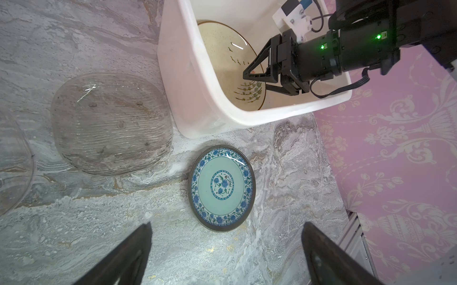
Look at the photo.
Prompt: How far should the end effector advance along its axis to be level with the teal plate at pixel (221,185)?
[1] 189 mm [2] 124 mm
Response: [1] 189 mm

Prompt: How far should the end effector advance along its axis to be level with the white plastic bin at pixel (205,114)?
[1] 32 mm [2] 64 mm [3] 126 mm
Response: [3] 126 mm

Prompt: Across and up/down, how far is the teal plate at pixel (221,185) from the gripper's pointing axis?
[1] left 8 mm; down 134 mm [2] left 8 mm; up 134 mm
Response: [1] left 8 mm; down 134 mm

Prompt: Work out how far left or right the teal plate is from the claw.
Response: Left 8 mm.

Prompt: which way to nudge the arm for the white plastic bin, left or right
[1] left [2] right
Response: [1] left

